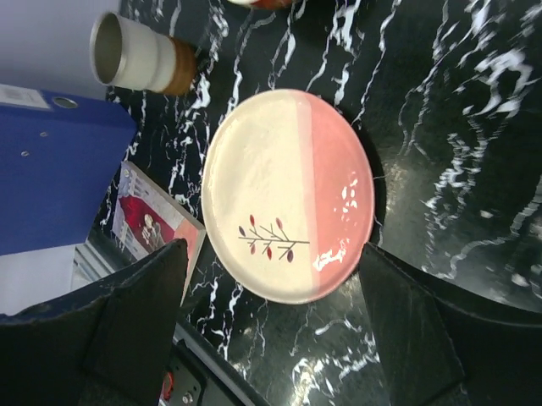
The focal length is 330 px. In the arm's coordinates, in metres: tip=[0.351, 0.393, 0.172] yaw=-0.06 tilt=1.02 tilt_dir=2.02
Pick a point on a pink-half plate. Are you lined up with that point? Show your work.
Pink-half plate: at (289, 190)
Where the gripper would land, going straight down: (392, 224)
Offset right in the picture ~ -0.099 m
Offset up in the picture ~ 0.029 m
Picture right, in the arm's axes = (cos(yaw), sin(yaw)) = (cos(-0.06), sin(-0.06)) = (0.998, -0.060)
Picture up, in the arm's axes = (-sin(yaw), cos(yaw)) = (0.060, 0.998)
Move = offset right * picture right + offset up * picture up = -0.099 * (0.998, -0.060) + 0.029 * (0.060, 0.998) = (-0.097, 0.035) m
Target = tip + move = (0.351, 0.393) + (-0.097, 0.035) = (0.254, 0.428) m
Length of the move = sqrt((-0.097)**2 + 0.035**2) = 0.103 m
Lined up (within 0.02 m)? 0.103 >= 0.02, so no
